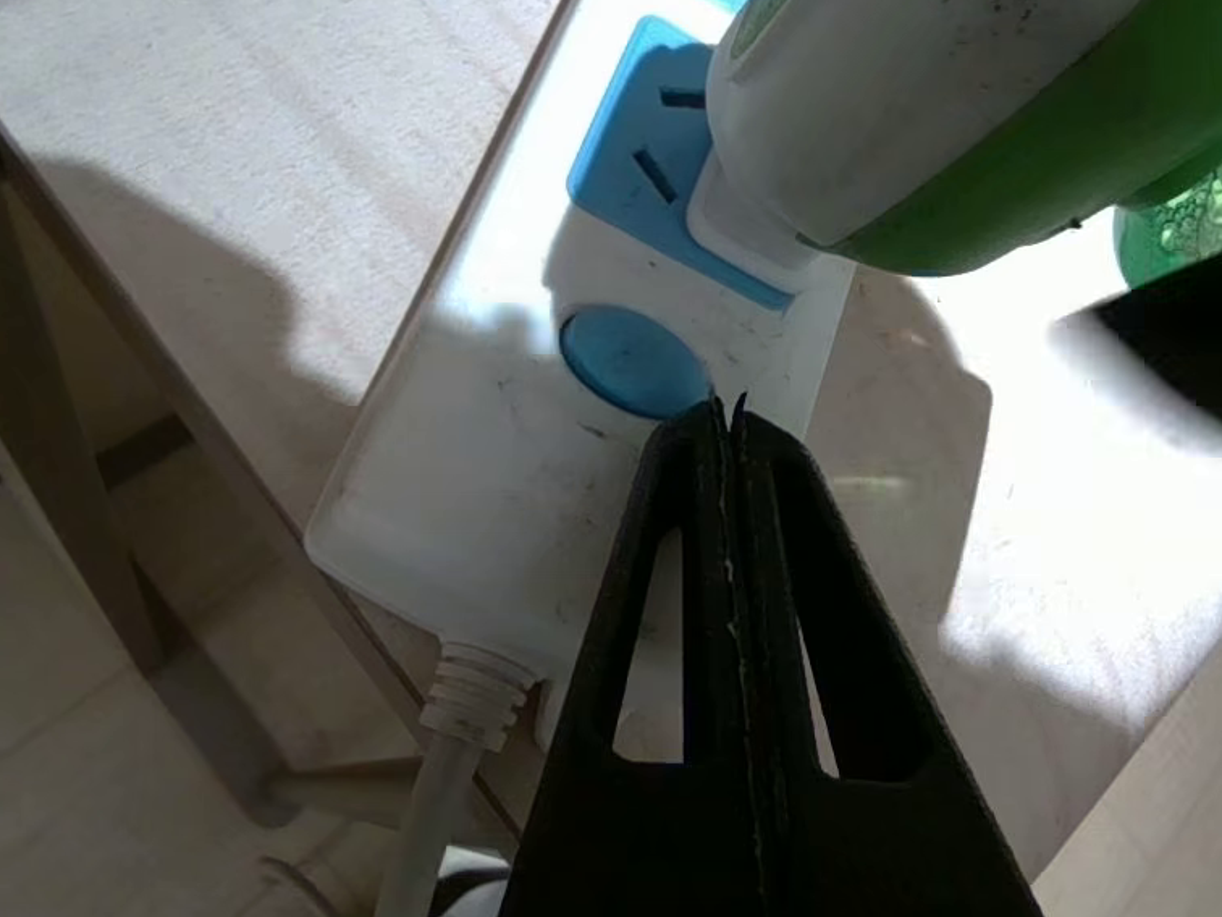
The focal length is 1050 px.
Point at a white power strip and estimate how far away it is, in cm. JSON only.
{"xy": [466, 521], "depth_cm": 13.0}
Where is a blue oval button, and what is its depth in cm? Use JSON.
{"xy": [637, 367], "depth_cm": 13.8}
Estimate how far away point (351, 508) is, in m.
0.128
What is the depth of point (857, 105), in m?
0.100
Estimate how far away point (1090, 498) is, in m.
0.220
